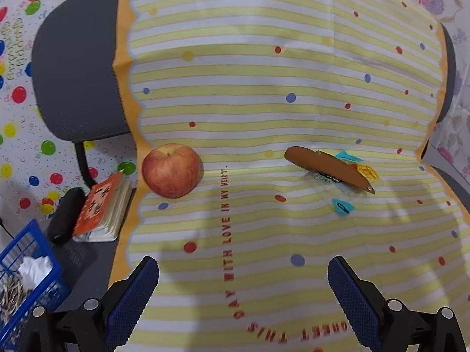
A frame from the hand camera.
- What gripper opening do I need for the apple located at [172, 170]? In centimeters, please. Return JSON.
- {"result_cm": 7.7}
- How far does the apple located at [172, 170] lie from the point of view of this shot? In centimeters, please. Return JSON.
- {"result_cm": 25.5}
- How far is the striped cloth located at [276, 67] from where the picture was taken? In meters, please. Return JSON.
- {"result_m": 0.235}
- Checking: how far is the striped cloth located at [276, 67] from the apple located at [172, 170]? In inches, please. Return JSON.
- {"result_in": 7.3}
